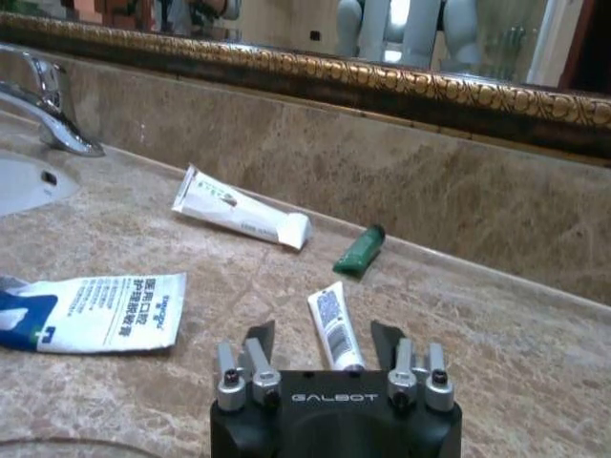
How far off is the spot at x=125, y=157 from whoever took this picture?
60.1 centimeters
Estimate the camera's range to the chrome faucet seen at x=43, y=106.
54.0 centimeters
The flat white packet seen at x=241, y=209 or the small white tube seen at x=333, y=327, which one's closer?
the small white tube
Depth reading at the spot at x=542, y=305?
36.1 centimeters
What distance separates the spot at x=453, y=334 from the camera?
28.5 centimeters
